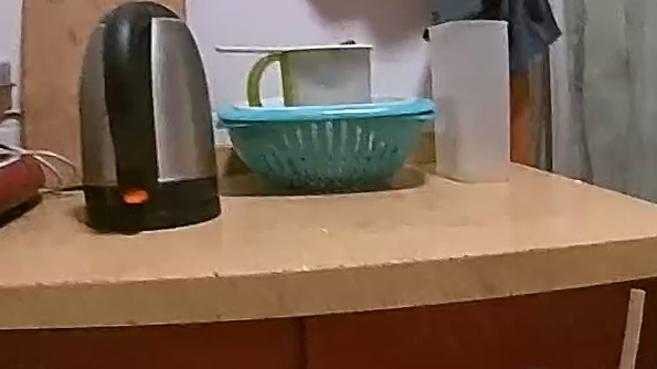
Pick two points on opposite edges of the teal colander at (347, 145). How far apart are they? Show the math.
Actual size ≈ 22.5 cm
Opposite edges: (235, 150), (416, 143)
Size in the image = √((416 − 235)² + (150 − 143)²) = 181 px
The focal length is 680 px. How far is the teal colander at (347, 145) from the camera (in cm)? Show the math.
Depth = focal length × actual size ÷ size in the image = 680 × 22.5 ÷ 181 = 84.5 cm
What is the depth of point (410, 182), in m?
0.88
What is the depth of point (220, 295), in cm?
51.1
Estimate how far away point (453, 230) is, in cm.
60.5
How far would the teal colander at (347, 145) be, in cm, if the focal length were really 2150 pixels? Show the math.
Depth = focal length × actual size ÷ size in the image = 2150 × 22.5 ÷ 181 = 267.3 cm
